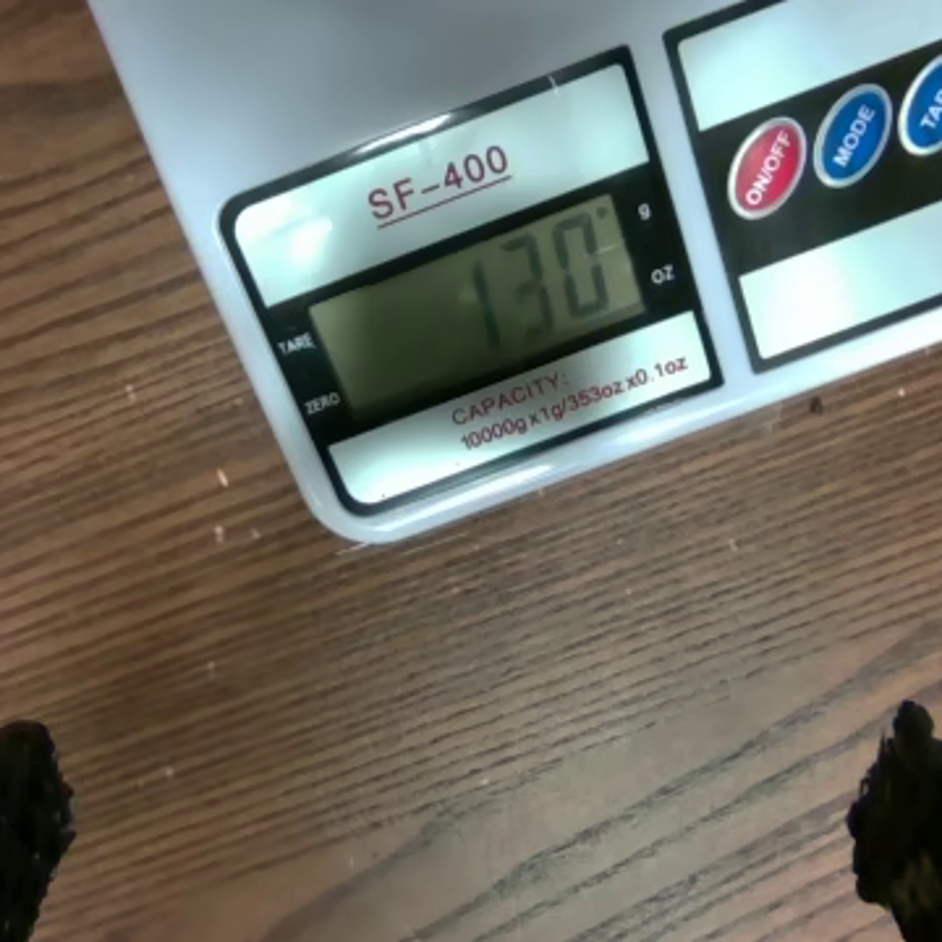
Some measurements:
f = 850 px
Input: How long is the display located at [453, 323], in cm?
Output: 5.1 cm
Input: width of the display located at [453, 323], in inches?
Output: 0.8 in
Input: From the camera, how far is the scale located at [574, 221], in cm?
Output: 13.5 cm
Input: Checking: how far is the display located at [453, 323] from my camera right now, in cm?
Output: 13.9 cm
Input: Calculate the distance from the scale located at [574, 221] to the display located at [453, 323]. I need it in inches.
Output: 1.0 in
